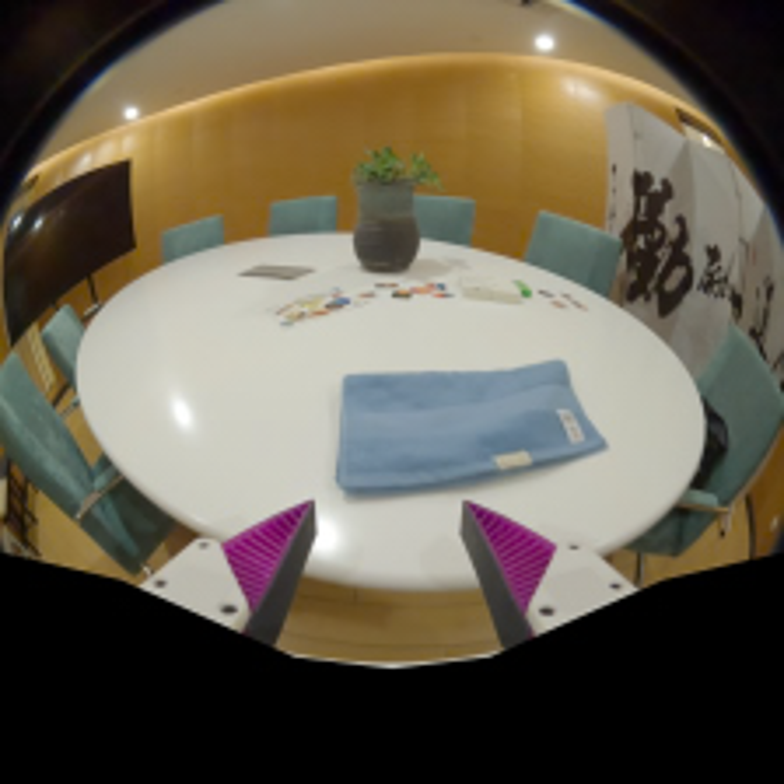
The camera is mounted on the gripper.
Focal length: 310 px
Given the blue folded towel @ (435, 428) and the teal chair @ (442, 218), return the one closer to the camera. the blue folded towel
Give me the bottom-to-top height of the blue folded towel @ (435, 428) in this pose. ~1.3 in
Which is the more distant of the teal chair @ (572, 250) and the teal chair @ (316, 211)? the teal chair @ (316, 211)
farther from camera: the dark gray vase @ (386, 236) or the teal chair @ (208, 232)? the teal chair
